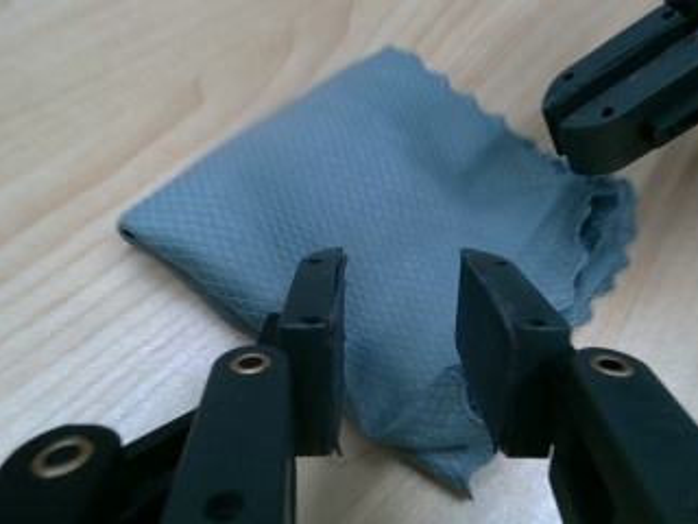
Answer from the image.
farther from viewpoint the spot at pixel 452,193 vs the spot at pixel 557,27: The spot at pixel 557,27.
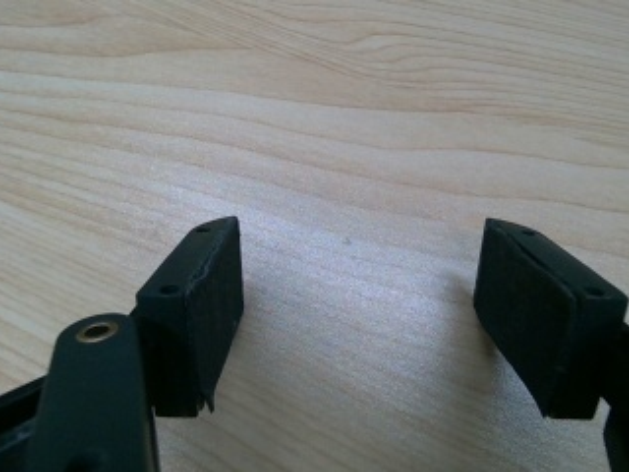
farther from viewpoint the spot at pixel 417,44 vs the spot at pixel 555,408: The spot at pixel 417,44.
